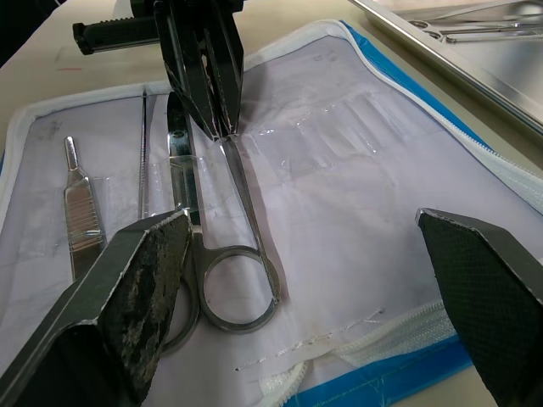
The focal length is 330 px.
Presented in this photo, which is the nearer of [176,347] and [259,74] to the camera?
[176,347]

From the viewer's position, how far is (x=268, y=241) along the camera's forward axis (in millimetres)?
105

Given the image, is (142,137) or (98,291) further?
(142,137)

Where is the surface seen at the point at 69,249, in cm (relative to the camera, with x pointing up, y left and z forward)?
(-1.5, 6.3, 10.4)

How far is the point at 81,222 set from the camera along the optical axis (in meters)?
0.111

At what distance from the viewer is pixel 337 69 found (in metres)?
0.165

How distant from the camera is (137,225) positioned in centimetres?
7.9

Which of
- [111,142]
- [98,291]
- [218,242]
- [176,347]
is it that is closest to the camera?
[98,291]

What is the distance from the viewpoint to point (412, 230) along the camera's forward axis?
0.103 m

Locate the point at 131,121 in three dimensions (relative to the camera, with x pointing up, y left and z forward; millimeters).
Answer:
(35, 61, 147)

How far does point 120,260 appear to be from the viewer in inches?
2.52

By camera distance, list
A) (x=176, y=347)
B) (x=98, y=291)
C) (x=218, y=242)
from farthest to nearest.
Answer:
(x=218, y=242)
(x=176, y=347)
(x=98, y=291)

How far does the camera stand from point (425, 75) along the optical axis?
0.544ft

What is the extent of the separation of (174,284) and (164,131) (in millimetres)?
75

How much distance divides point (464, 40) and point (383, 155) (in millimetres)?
116

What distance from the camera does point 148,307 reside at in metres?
0.070

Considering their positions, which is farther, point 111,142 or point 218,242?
point 111,142

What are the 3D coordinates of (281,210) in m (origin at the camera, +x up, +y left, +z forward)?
(-0.003, -0.004, 0.112)

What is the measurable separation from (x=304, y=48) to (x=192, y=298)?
145mm

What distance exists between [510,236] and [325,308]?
47 mm

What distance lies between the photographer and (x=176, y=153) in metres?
0.131

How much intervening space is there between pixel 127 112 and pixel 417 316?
0.141m

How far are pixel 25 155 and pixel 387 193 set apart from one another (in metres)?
0.141
